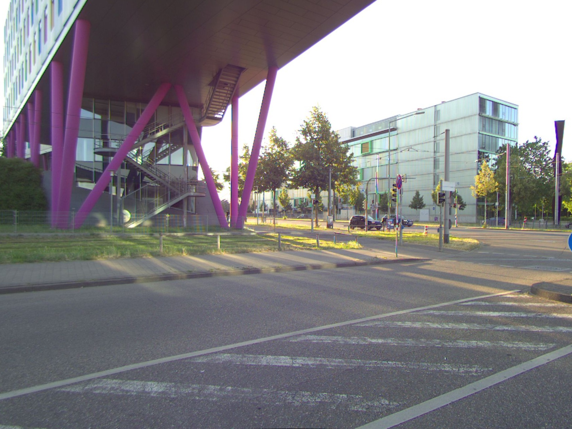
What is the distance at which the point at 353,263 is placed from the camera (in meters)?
12.0

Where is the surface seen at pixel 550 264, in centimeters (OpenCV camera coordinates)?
(885, 161, 1148)

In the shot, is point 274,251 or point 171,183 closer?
point 274,251

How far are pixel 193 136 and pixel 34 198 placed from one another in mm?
13869

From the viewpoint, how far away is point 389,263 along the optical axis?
39.6ft

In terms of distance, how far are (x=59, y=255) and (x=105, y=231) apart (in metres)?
11.6

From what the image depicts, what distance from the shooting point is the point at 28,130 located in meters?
35.3

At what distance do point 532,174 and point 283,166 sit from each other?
159 feet

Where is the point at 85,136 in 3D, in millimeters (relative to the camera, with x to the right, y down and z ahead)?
(-19469, -7291, 34965)

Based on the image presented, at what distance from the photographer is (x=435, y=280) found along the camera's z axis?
8.51 metres

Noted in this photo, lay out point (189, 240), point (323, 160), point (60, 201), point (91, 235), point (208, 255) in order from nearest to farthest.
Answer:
point (208, 255)
point (189, 240)
point (91, 235)
point (60, 201)
point (323, 160)

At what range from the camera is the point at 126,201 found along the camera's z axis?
34.2 meters

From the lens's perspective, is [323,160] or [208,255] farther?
[323,160]

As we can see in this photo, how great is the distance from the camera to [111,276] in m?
8.45

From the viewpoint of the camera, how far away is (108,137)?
1352 inches

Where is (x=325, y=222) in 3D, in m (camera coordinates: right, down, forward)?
(4.23, 0.84, 37.02)

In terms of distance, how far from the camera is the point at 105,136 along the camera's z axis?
3409cm

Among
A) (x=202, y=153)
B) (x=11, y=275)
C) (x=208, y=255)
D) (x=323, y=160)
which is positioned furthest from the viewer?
(x=323, y=160)

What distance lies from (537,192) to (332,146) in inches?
1919

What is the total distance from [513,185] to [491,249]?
4944 cm

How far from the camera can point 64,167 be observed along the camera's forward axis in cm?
2367

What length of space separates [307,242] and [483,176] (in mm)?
28807
